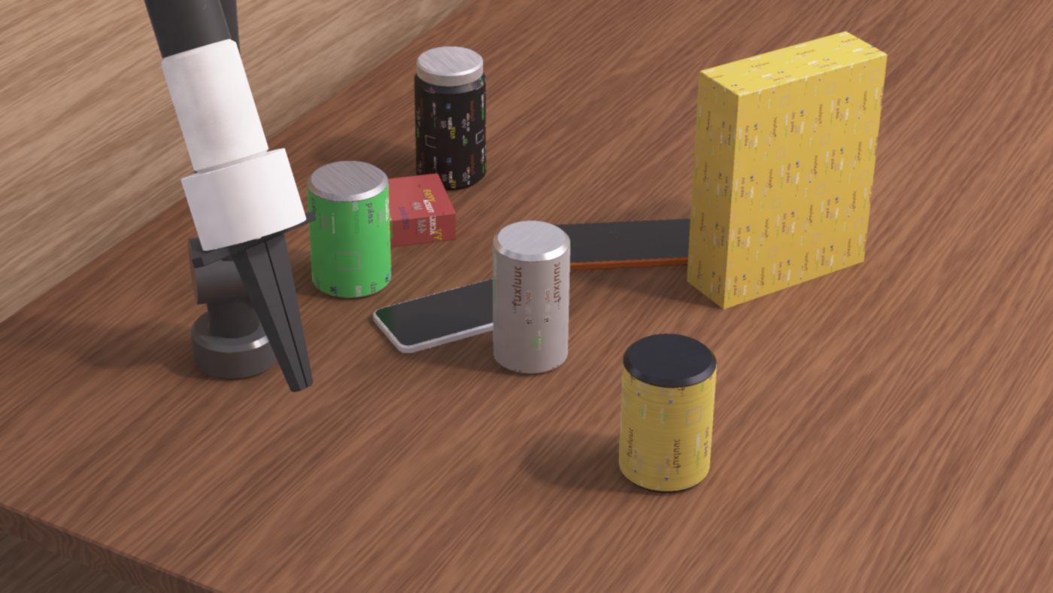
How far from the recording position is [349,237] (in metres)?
1.813

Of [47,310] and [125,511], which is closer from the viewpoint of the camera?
[125,511]

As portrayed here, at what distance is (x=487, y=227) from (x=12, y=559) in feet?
2.030

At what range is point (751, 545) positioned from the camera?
1.551 metres

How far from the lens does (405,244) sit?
1.936 metres

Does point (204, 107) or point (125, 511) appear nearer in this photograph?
point (204, 107)

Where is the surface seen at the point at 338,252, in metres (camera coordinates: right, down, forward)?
(-0.172, -0.040, 1.822)

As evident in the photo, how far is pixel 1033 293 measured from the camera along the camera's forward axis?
1.872 m

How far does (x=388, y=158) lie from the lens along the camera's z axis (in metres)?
2.090

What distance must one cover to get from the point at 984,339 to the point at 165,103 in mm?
889

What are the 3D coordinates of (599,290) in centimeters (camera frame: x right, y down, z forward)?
(6.9, -0.5, 186.9)

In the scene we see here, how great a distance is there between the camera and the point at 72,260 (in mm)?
2047

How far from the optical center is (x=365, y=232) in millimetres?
1815

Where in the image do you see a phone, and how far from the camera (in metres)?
(438, 317), 1.811 metres

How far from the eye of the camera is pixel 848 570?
5.006 feet

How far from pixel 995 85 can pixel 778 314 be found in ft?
1.865

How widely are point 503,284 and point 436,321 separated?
121 mm

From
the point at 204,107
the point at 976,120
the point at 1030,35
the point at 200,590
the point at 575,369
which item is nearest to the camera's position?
the point at 204,107
